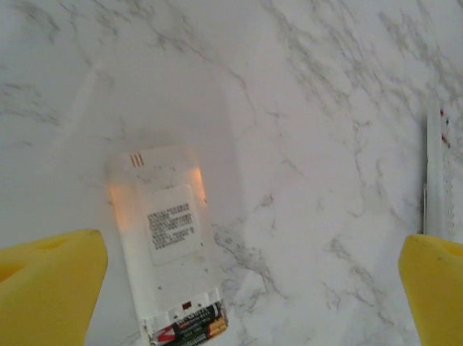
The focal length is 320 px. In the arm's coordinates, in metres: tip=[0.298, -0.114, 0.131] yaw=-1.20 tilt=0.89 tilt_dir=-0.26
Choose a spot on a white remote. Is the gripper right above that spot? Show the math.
White remote: at (166, 232)
Where the gripper would land: (145, 226)
Error right in the picture ≈ 0.012 m
Error up in the picture ≈ -0.004 m
Picture right, in the arm's axes = (cos(yaw), sin(yaw)) = (cos(-1.20), sin(-1.20)) = (0.362, -0.932)
Picture up, in the arm's axes = (-sin(yaw), cos(yaw)) = (0.932, 0.362)
Move = error right × picture right + error up × picture up = 0.012 × (0.362, -0.932) + (-0.004) × (0.932, 0.362) = (0.001, -0.013) m
Target = tip + move = (0.298, -0.114) + (0.001, -0.013) = (0.299, -0.127) m
Length of the move = √(0.001² + (-0.013)²) = 0.013 m
Lined up (within 0.02 m)? 0.013 < 0.02, so yes
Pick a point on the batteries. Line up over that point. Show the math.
Batteries: at (191, 328)
Where the gripper would land: (145, 226)
Error right in the picture ≈ 0.033 m
Error up in the picture ≈ -0.062 m
Picture right, in the arm's axes = (cos(yaw), sin(yaw)) = (cos(-1.20), sin(-1.20)) = (0.362, -0.932)
Picture up, in the arm's axes = (-sin(yaw), cos(yaw)) = (0.932, 0.362)
Move = error right × picture right + error up × picture up = 0.033 × (0.362, -0.932) + (-0.062) × (0.932, 0.362) = (-0.046, -0.053) m
Target = tip + move = (0.298, -0.114) + (-0.046, -0.053) = (0.252, -0.167) m
Length of the move = √((-0.046)² + (-0.053)²) = 0.070 m
Lined up already (within 0.02 m)? 0.070 ≥ 0.02, so no
